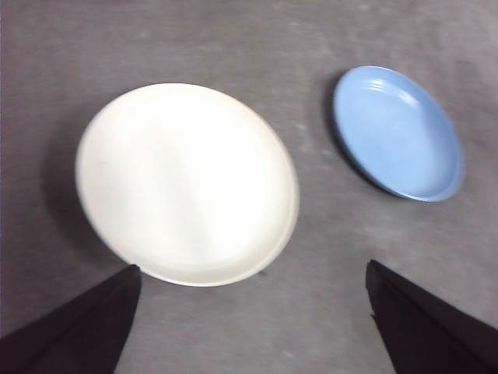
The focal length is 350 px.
From the hand's current position, the white plate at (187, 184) is to the left.
Counting only the direction the gripper points, the white plate is ahead of the jaw tips by 22.3 centimetres.
